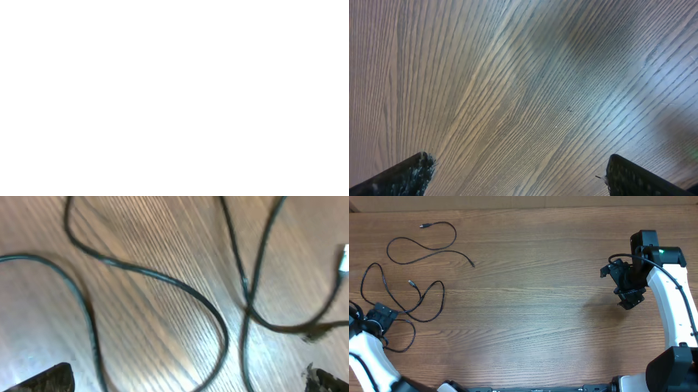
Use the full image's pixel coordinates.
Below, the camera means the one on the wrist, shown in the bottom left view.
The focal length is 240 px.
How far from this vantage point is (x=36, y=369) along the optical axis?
205mm

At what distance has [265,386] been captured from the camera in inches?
8.75

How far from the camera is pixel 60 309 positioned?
8.21 inches

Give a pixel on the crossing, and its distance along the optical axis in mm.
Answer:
(246,308), 223 mm

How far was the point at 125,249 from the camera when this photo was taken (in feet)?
0.71

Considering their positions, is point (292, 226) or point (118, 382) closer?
point (118, 382)

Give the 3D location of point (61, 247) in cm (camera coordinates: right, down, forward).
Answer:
(-9.6, -4.0, 21.1)

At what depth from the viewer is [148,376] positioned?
21.3 cm

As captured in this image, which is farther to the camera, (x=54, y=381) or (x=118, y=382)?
(x=118, y=382)

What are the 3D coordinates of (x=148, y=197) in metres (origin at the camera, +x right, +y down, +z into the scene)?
(-0.023, -0.087, 0.219)

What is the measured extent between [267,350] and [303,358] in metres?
0.04

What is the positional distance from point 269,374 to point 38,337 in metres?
0.21

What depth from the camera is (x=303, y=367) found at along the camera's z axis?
0.742 feet

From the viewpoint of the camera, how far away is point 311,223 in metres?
0.23

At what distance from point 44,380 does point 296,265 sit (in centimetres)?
22.9

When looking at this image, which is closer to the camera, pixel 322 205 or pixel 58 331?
pixel 58 331

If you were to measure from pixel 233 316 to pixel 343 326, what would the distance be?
0.12 metres

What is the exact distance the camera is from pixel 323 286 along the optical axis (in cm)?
23.1
